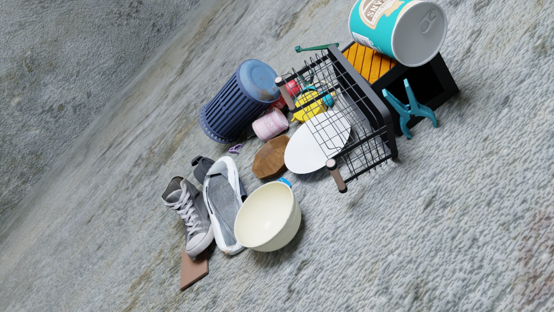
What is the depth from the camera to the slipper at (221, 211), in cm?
96.3
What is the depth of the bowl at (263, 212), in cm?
81.3
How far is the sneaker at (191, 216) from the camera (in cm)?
98.5
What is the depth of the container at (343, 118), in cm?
75.6
